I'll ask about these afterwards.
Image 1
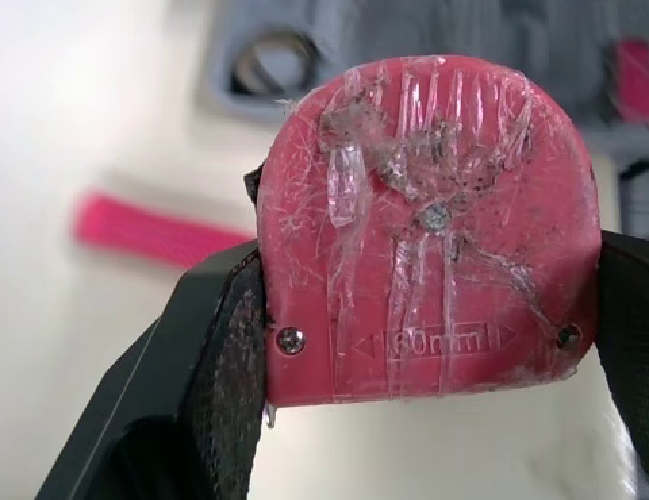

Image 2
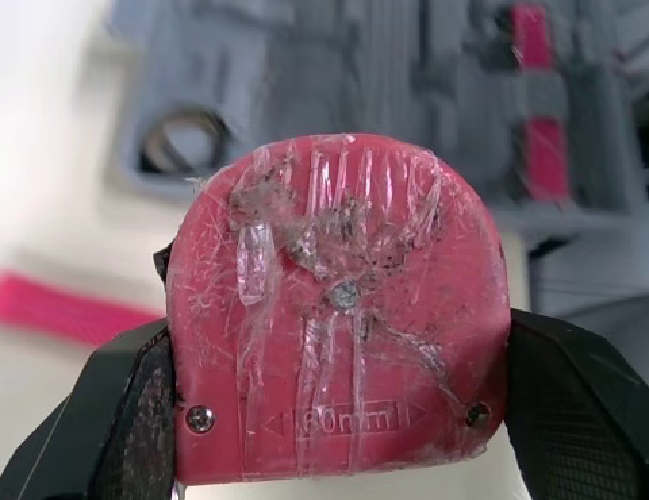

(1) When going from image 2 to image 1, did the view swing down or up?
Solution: down
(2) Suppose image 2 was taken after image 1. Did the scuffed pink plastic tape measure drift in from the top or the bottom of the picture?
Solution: the top
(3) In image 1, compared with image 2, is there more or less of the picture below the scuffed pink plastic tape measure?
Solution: more
